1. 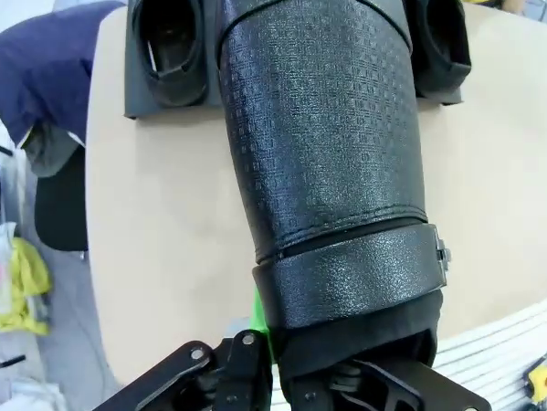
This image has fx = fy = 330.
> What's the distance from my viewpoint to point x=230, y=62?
The camera is 3.9 inches from point x=230, y=62.
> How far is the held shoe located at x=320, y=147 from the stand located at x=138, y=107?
Straight line: 14.0 inches.
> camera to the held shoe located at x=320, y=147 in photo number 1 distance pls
That's 3.5 inches.
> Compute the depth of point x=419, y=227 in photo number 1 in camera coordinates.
Somewhere near 3.5 inches.
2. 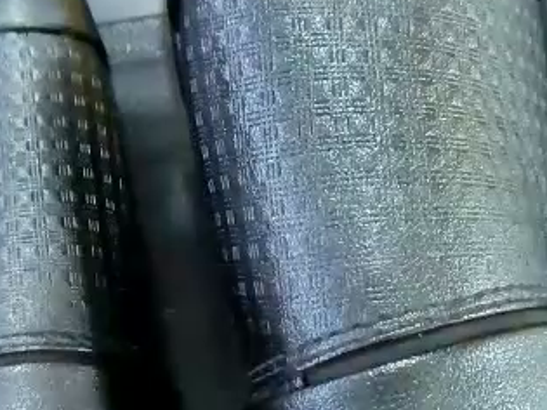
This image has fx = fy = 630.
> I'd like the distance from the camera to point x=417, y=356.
About 3.3 inches from the camera.
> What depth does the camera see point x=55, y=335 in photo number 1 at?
48.1 inches.
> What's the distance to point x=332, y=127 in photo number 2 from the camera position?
I'd say 3.7 inches.
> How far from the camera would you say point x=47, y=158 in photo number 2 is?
I'd estimate 5.1 inches.
